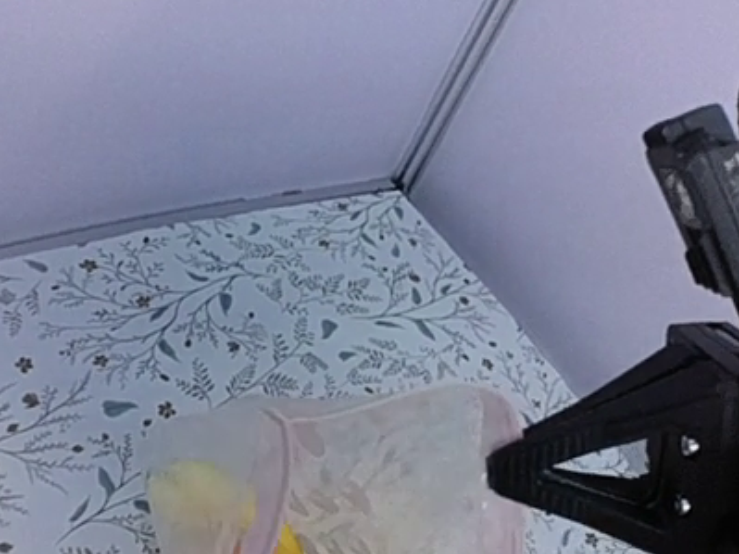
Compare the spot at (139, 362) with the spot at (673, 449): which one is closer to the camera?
The spot at (673, 449)

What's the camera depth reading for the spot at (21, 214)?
0.602 meters

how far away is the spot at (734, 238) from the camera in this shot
0.159 meters

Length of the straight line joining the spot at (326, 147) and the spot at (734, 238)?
0.736 meters

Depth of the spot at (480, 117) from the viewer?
0.907 meters

